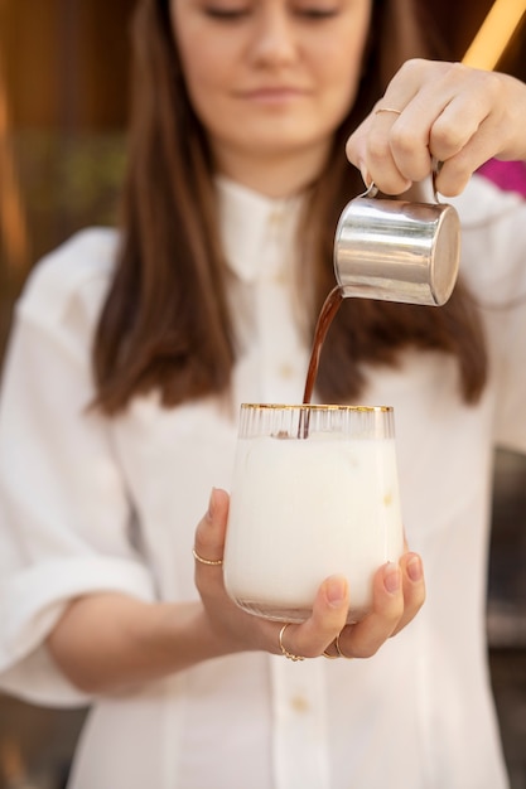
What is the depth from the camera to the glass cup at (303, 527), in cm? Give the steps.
Edges: (299, 405), (299, 622)
Actual size parallel to the image plane ≈ 11.0 cm
Size in the image = 622 - 405 = 217 px
Focal length ≈ 1670 px
Distance = focal length × actual size / size in the image = 1670 × 11.0 / 217 = 84.7 cm
